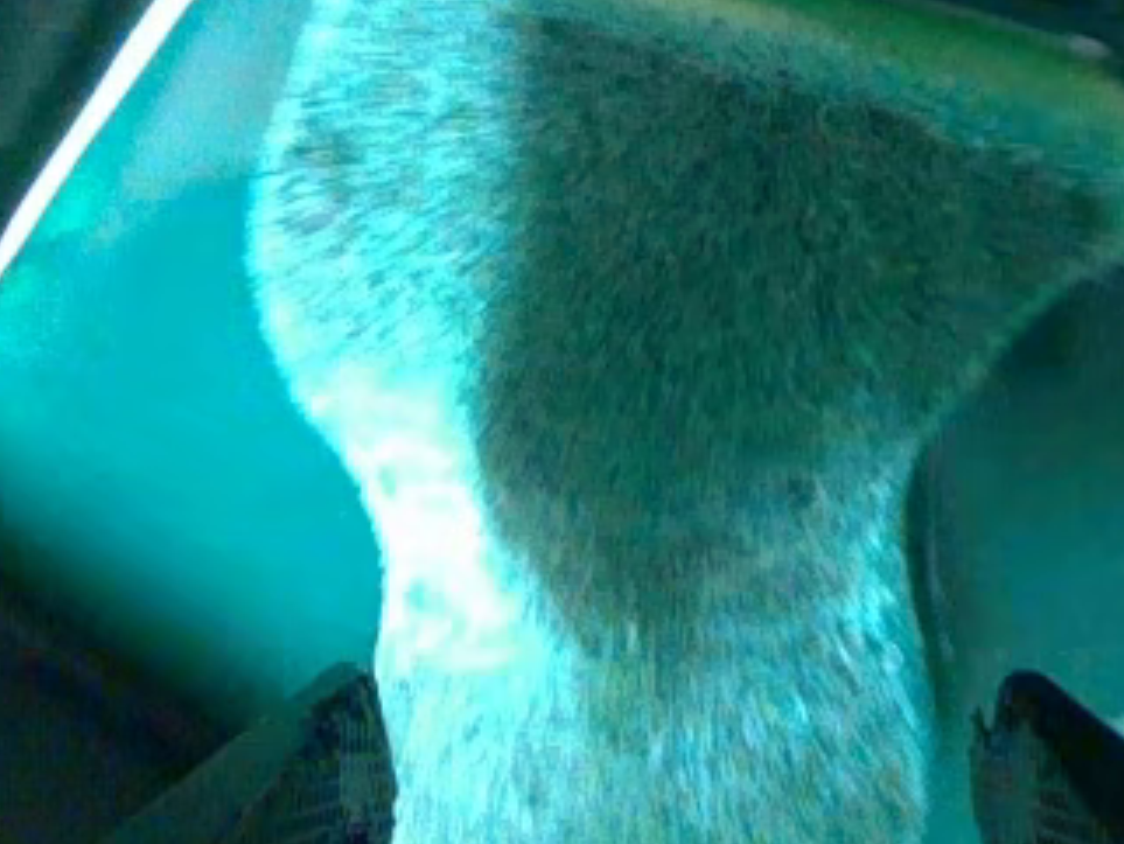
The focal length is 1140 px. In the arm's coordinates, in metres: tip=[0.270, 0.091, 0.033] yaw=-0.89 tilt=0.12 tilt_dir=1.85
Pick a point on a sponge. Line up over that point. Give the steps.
Sponge: pixel (677, 327)
Where the gripper would land: (695, 602)
Gap right in the picture ≈ -0.002 m
Gap up in the picture ≈ 0.028 m
Picture right, in the arm's axes = (cos(yaw), sin(yaw)) = (cos(-0.89), sin(-0.89)) = (0.629, -0.777)
Picture up, in the arm's axes = (-sin(yaw), cos(yaw)) = (0.777, 0.629)
Move = gap right * picture right + gap up * picture up = -0.002 * (0.629, -0.777) + 0.028 * (0.777, 0.629) = (0.020, 0.019) m
Goal = tip + move = (0.270, 0.091) + (0.020, 0.019) = (0.290, 0.110) m
Distance to move = sqrt(0.020^2 + 0.019^2) = 0.028 m
Already lined up (within 0.02 m)? 0.028 >= 0.02, so no
